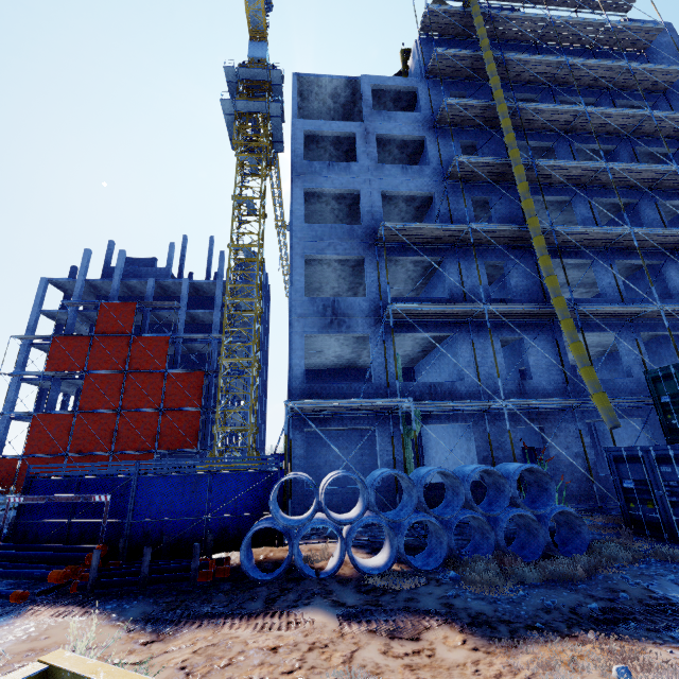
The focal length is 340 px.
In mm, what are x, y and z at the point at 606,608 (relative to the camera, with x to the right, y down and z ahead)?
(4737, 4775, 6027)

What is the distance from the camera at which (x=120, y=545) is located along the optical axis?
8.41 meters

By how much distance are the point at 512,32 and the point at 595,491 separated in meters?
27.5

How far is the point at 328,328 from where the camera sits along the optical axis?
49.2 feet

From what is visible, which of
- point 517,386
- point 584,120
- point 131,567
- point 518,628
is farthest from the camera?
point 584,120

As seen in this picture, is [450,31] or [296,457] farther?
[450,31]

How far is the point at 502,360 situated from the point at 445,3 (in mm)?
22150

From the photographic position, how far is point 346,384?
14.2 m

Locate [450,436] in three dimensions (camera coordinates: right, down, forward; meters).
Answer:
(5.62, 4.92, 17.22)

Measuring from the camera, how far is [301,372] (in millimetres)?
14234

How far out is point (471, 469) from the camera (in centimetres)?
913

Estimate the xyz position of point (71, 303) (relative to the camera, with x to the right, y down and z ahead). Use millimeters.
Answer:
(-29836, -3958, 37812)

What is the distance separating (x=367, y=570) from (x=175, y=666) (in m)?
4.50

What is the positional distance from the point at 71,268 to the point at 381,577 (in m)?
53.7

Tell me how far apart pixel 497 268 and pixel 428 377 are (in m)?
7.25

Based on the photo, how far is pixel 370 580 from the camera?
740 centimetres

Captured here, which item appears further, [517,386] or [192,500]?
[517,386]

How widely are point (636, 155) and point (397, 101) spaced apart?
14.6 meters

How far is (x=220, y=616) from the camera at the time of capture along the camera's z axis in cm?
635

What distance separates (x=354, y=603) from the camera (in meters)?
6.68

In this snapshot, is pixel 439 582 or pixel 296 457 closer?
pixel 439 582

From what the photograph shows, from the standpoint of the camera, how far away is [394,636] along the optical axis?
550 cm

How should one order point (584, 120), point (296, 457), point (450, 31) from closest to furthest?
point (296, 457) → point (584, 120) → point (450, 31)
